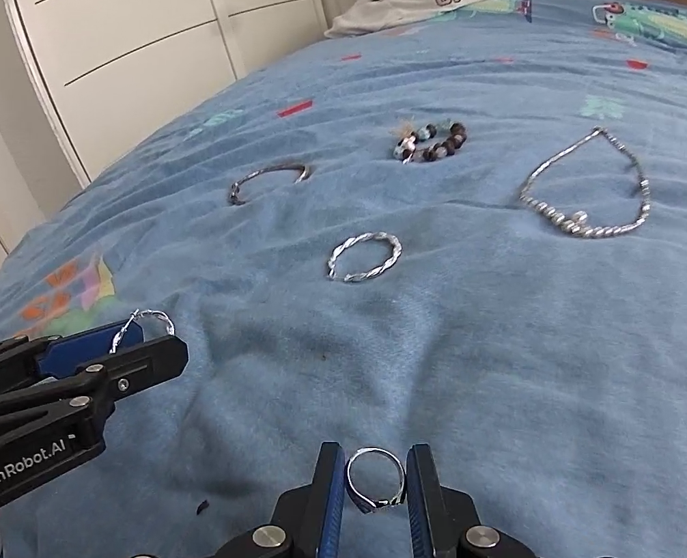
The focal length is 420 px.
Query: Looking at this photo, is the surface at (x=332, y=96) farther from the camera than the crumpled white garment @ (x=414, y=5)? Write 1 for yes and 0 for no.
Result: 0
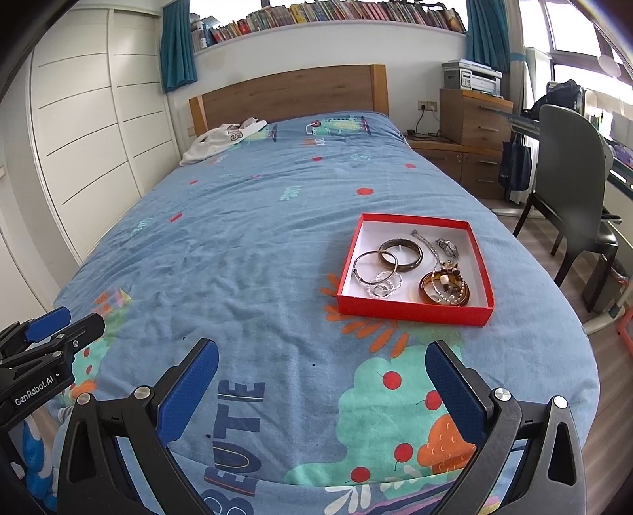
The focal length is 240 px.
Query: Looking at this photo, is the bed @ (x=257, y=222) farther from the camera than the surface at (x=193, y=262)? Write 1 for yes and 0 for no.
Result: 1
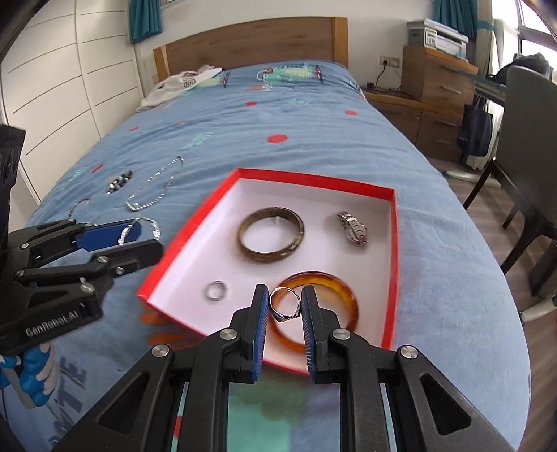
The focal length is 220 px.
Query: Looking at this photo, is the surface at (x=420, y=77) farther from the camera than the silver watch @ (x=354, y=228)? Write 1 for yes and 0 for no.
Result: 1
